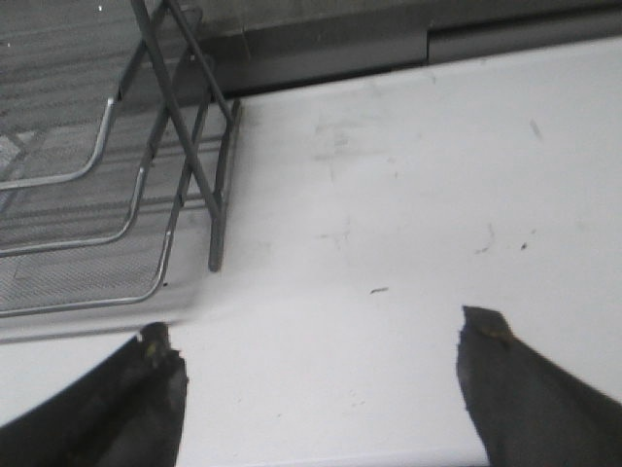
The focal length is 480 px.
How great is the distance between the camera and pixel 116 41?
453 mm

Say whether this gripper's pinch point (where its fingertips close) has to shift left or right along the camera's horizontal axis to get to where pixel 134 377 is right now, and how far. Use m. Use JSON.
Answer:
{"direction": "left", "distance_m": 0.035}

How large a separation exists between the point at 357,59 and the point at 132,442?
1.913 feet

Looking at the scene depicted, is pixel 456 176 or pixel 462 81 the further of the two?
pixel 462 81

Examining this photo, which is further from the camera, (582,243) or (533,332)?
(582,243)

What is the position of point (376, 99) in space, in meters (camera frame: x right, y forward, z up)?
(0.085, 0.592, 0.151)

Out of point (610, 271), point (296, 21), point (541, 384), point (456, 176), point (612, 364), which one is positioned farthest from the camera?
point (296, 21)

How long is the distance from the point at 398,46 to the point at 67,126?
15.81 inches

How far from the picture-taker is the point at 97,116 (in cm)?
36.1

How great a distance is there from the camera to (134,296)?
0.392m

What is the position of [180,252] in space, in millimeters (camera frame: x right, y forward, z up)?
(-127, 476, -30)

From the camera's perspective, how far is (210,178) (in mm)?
530

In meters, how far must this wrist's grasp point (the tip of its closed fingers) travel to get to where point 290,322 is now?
0.290

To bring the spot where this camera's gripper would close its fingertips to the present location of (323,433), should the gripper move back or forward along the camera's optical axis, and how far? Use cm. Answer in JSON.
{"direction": "forward", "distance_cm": 22.1}

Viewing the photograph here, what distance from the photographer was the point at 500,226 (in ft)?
1.410

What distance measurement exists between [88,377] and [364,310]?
325mm

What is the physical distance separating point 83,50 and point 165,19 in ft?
0.272

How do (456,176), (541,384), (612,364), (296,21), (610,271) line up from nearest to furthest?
(541,384) < (612,364) < (610,271) < (456,176) < (296,21)

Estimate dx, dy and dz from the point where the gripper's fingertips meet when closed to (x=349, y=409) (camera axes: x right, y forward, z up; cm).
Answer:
(2.7, 22.8, -10.2)

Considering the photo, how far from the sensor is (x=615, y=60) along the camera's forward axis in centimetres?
56.4

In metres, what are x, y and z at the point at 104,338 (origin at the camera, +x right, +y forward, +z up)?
(-0.179, 0.423, -0.101)

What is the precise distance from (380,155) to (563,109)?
0.202 meters

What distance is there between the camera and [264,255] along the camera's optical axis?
0.455 m

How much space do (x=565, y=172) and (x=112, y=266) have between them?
1.468 ft

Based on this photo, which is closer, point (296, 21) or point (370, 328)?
point (370, 328)

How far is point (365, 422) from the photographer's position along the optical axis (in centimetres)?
33.7

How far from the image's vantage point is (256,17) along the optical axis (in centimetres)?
59.1
